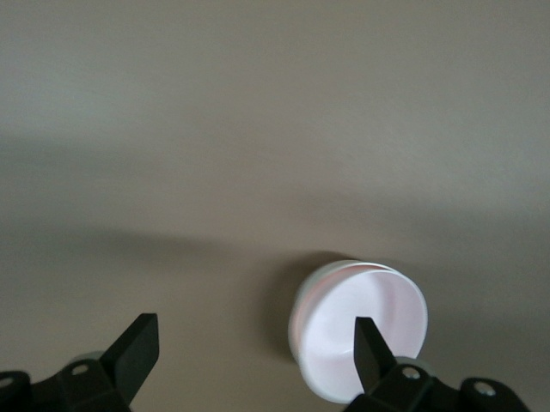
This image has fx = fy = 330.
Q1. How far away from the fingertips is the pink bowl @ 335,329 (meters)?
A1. 0.152 meters.

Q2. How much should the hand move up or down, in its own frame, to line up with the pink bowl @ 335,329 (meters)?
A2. Down: 0.055 meters.

